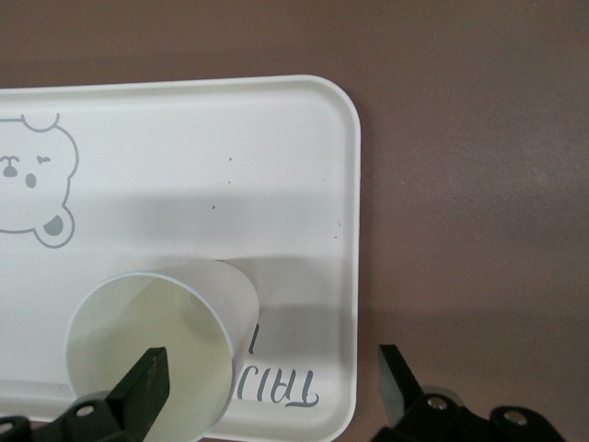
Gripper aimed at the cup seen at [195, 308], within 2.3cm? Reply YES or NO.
NO.
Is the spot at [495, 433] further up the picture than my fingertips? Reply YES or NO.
NO.
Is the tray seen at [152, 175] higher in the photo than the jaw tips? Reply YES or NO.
YES.
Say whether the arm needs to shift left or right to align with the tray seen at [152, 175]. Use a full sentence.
The lateral correction needed for the tray is to the left.
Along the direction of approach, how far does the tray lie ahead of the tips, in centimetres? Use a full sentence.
Moving straight along its axis, the tool tip reaches the level of the tray after 7.5cm.
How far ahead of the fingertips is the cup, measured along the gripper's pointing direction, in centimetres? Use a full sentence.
Along where the gripper points, the separation between its tips and the cup is 6.5cm.
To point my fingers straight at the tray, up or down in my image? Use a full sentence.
In this camera frame, the fingers aim at the tray once they move up.
